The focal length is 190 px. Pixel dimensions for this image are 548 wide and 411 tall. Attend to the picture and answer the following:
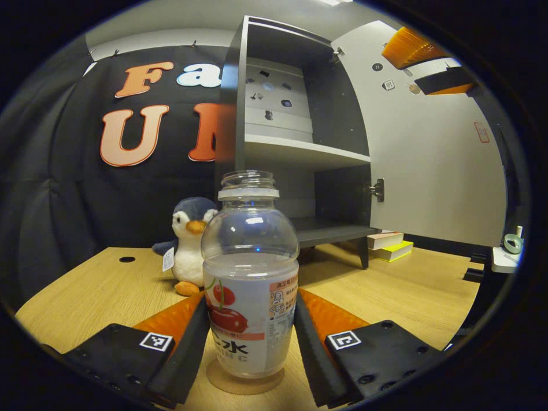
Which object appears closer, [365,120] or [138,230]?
[365,120]

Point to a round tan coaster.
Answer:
(245,384)

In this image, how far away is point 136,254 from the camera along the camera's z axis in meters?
0.504

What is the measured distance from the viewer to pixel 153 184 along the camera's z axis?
0.590 metres

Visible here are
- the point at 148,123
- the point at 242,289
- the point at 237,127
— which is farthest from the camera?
the point at 148,123

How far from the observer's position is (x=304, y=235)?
38.2 cm

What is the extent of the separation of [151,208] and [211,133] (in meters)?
0.413

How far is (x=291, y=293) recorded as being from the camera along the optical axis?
0.098 meters

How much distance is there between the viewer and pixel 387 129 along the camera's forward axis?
0.364m

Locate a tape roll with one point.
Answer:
(513, 243)

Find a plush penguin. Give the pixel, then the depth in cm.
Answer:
(190, 240), 33.3 cm

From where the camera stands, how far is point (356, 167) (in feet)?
1.566

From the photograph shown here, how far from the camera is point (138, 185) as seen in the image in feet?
1.855

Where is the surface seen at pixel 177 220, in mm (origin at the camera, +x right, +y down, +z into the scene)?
(-187, 33, 322)

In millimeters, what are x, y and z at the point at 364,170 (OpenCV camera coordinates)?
(247, -107, 451)

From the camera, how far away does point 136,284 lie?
30.9 cm

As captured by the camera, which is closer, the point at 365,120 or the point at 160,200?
the point at 365,120

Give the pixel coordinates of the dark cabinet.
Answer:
[280,102]

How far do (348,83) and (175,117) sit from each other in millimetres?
677

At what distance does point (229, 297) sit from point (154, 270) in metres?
0.465

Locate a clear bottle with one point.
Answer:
(251, 274)

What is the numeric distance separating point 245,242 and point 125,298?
14.67 inches
